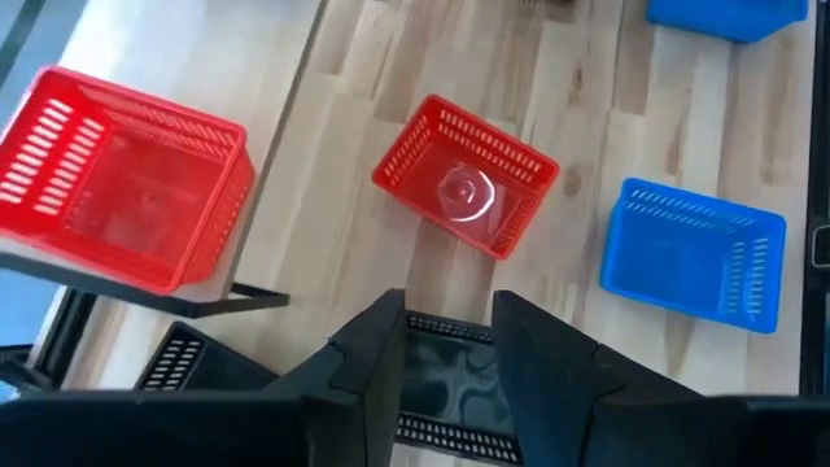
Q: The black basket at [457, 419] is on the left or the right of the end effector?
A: right
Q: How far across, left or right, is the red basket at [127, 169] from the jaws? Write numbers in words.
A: left: two hundred thirty-five millimetres
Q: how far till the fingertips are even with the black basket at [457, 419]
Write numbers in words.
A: two hundred thirty-four millimetres
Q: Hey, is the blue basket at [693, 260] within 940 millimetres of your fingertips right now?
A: yes
